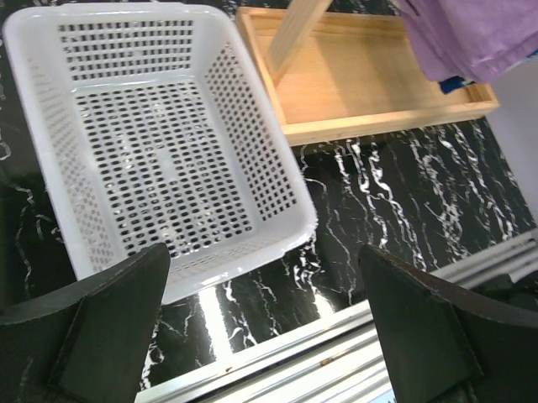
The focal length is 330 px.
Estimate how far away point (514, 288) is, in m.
0.511
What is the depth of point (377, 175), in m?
0.605
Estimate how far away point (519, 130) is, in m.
0.761
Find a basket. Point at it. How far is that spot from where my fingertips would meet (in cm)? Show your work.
Where the fingertips would meet: at (265, 247), depth ≈ 14.9 cm
Basket: at (161, 146), depth ≈ 46.9 cm
Ahead = object depth - fingertip depth = 46.9 - 14.9 = 32.0 cm
Right of the fingertips ≈ -15.3 cm
Down from the fingertips ≈ -10.3 cm
Total distance = √(ahead² + right² + down²) = √(32.0² + (-15.3)² + (-10.3)²) = 36.9 cm
